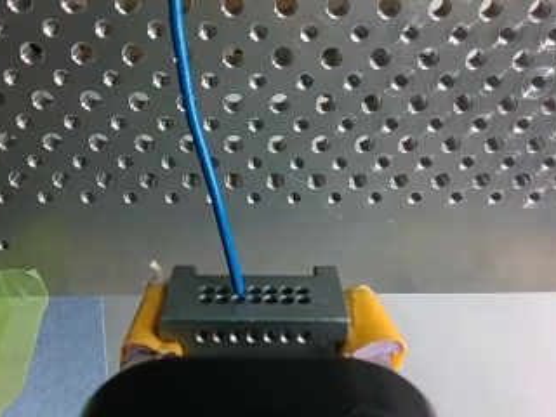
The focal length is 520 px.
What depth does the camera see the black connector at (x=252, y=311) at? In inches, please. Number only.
4.6

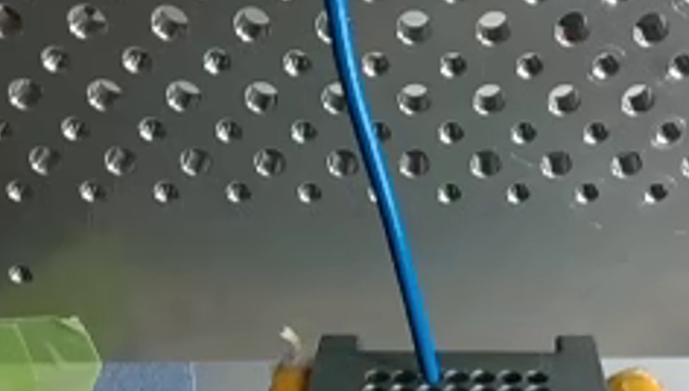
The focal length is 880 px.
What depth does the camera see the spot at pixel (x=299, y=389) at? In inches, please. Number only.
5.1

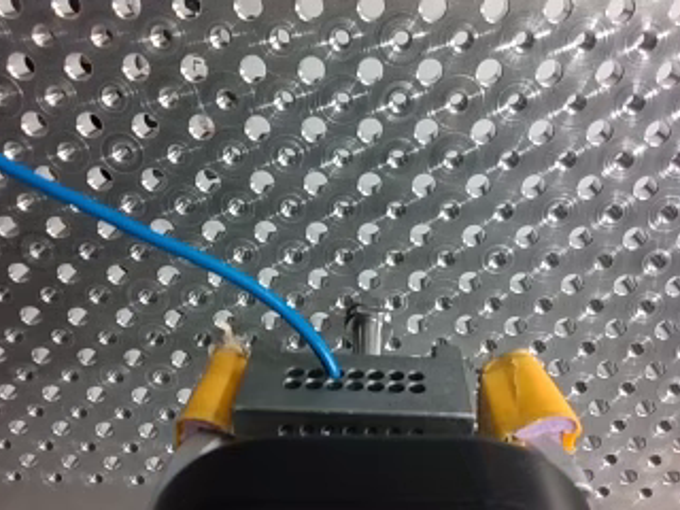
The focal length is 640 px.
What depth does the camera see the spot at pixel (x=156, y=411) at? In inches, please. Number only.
11.4

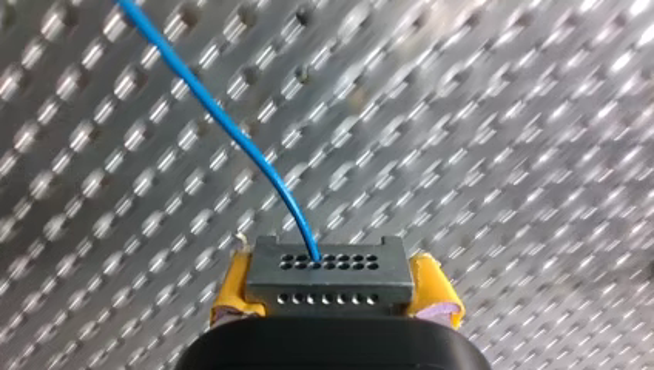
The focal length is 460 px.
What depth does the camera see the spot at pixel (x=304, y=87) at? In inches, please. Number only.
6.9

